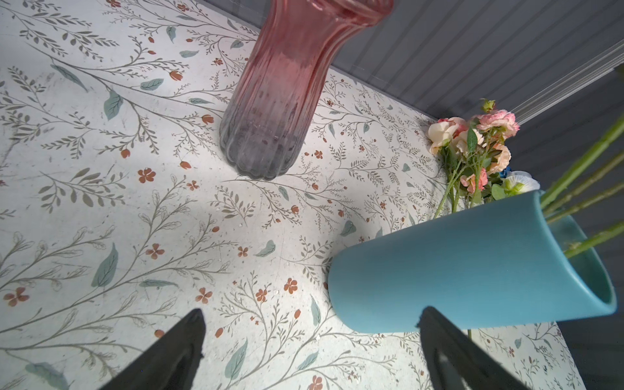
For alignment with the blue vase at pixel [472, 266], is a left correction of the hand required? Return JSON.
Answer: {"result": false}
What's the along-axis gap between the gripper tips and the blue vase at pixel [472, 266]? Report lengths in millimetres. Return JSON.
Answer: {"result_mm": 44}
